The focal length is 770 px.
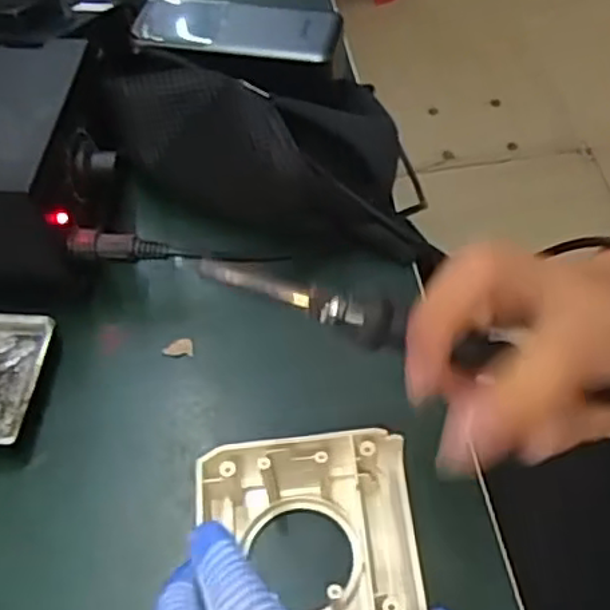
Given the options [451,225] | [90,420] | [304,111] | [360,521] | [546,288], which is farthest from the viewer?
[451,225]

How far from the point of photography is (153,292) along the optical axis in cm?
41.2

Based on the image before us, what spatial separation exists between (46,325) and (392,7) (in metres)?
1.745

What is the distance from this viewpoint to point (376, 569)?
0.331 meters

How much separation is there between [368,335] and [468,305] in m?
0.042

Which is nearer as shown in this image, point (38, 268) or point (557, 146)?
point (38, 268)

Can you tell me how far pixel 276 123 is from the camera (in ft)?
1.366

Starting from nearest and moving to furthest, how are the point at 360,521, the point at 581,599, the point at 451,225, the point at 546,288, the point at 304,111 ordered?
1. the point at 546,288
2. the point at 360,521
3. the point at 304,111
4. the point at 581,599
5. the point at 451,225

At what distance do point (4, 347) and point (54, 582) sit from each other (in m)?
0.122

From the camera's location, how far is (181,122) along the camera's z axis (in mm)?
431

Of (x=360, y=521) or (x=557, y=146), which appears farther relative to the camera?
(x=557, y=146)

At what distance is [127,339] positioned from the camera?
404 millimetres

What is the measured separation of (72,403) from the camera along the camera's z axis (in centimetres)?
38.4

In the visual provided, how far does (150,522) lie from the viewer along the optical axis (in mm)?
350

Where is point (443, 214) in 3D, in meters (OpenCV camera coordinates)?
(0.271, -0.177, 1.499)

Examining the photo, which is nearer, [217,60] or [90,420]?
[90,420]

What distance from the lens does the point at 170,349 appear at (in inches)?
15.89

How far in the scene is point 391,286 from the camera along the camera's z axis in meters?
0.436

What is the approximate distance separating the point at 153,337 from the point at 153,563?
0.386 ft

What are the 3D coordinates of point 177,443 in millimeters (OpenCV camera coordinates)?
(-61, 66, 371)

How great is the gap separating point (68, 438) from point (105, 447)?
0.018 meters

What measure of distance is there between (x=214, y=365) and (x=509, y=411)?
197mm

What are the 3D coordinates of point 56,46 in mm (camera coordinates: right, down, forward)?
(-129, -135, 404)
